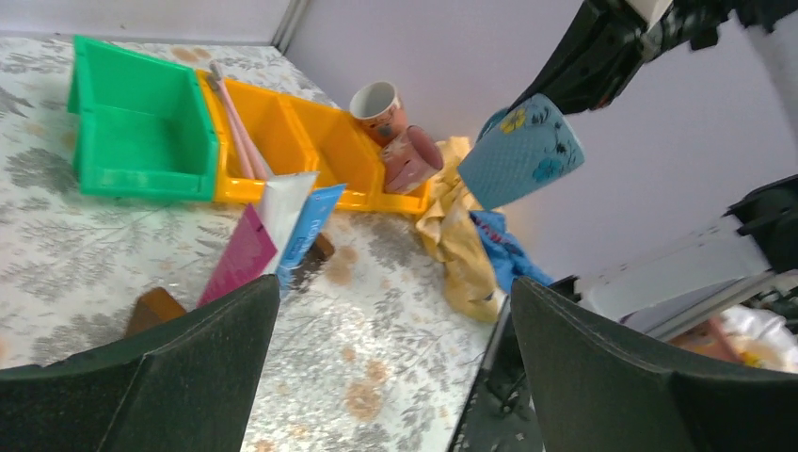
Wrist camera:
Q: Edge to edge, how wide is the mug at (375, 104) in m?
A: 0.075 meters
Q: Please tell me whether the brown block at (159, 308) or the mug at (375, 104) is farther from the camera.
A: the mug
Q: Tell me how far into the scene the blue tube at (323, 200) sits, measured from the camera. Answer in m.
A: 0.362 meters
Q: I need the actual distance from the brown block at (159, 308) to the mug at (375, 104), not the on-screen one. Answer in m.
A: 0.477 meters
